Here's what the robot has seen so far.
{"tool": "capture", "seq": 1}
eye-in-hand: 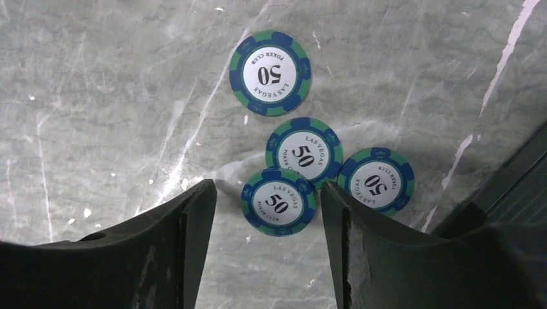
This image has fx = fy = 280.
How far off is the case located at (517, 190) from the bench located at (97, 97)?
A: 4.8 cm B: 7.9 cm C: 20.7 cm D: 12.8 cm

C

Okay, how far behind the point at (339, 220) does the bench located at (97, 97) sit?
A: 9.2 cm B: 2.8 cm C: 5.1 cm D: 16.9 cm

C

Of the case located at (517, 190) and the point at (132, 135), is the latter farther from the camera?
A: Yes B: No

A

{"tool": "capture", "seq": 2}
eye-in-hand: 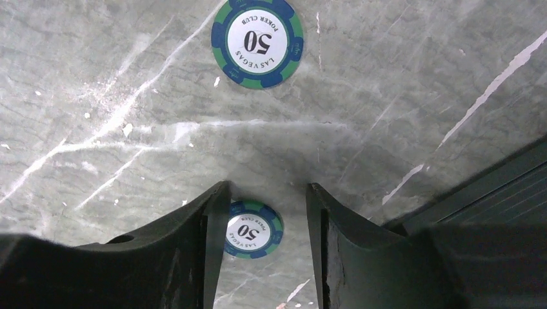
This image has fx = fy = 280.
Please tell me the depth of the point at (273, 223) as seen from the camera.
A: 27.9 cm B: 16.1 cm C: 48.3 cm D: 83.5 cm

B

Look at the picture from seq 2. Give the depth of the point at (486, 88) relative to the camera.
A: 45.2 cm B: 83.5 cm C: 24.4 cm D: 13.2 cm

D

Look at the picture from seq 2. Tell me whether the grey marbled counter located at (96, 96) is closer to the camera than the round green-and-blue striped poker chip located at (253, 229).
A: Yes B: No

A

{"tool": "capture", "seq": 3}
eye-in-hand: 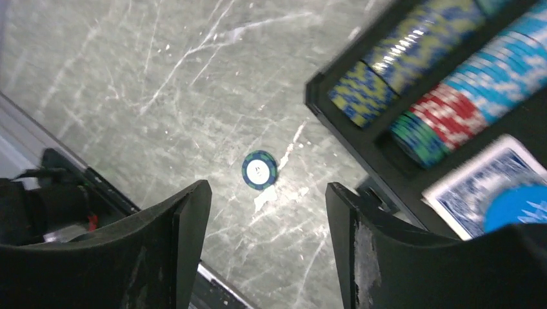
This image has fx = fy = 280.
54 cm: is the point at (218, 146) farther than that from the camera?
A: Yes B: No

B

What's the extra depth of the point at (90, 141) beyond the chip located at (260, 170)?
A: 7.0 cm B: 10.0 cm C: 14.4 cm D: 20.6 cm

B

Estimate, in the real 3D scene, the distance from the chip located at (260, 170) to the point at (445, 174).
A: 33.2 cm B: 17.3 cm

B

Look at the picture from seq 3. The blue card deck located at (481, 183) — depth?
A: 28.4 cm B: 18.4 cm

B

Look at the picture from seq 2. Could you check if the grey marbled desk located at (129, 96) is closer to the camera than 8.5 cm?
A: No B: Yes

A

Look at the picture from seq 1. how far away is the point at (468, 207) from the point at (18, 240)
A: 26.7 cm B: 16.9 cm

A

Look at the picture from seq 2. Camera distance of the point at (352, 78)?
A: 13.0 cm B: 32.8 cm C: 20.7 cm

A

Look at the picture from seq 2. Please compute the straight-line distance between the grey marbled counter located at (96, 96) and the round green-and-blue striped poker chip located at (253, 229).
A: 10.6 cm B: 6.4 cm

A

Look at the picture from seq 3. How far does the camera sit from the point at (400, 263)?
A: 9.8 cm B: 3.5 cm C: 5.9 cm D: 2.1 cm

C

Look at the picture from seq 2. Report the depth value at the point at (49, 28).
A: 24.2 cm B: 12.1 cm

B

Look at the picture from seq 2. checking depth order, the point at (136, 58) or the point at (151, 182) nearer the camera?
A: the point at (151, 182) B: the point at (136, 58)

B

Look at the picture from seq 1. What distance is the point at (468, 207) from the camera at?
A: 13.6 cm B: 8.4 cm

A

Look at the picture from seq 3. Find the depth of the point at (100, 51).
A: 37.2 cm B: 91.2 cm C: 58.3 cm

A

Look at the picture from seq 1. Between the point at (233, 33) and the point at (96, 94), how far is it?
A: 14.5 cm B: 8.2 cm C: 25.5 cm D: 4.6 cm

B

